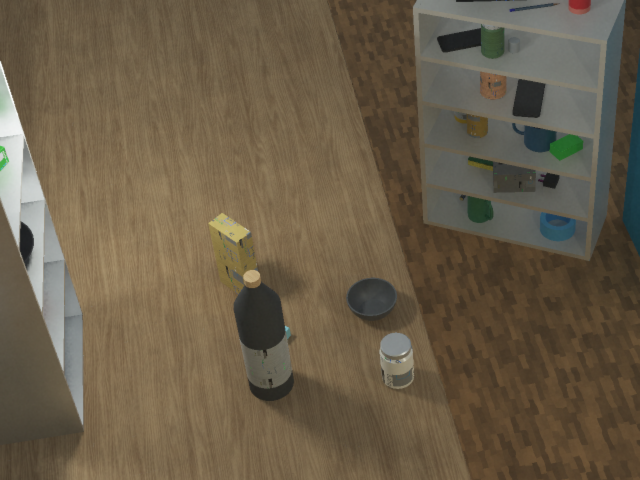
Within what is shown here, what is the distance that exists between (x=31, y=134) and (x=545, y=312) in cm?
155.4

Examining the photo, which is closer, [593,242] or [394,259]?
[394,259]

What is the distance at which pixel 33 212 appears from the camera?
2.549 metres

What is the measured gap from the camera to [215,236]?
2.734 meters

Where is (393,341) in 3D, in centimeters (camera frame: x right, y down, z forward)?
(13.9, 19.2, 256.1)

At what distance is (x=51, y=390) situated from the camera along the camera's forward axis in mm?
2509

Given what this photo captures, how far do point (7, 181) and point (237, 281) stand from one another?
0.593 m

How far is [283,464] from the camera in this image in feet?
8.250

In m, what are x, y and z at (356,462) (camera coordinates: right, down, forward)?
(0.067, 0.411, 2.503)

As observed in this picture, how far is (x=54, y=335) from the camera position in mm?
2554

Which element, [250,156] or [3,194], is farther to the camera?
[250,156]

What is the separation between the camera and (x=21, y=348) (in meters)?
2.416

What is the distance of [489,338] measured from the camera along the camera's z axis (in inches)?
151.05

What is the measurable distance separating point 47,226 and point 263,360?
500 millimetres

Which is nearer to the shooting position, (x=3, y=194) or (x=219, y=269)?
(x=3, y=194)

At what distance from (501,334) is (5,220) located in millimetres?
1965

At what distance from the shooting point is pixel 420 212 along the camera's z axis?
4.209 meters
